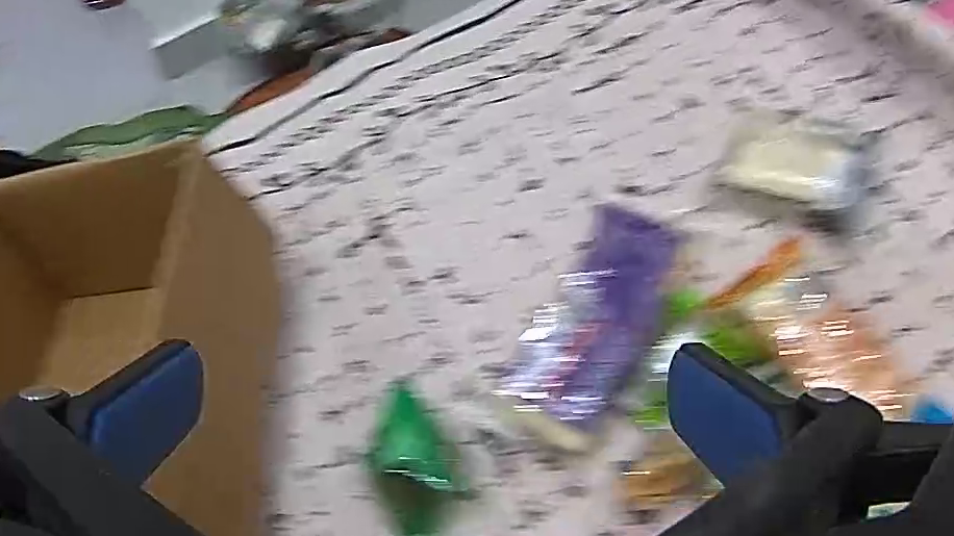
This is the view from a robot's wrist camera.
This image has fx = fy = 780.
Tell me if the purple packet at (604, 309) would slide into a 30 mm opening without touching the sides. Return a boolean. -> False
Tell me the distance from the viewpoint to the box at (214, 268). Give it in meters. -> Around 0.319 m.
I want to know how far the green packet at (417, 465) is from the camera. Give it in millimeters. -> Around 268 mm.
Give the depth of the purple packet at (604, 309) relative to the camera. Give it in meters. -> Around 0.306 m.
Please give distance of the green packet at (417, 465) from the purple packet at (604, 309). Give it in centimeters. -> Around 9.8 cm.
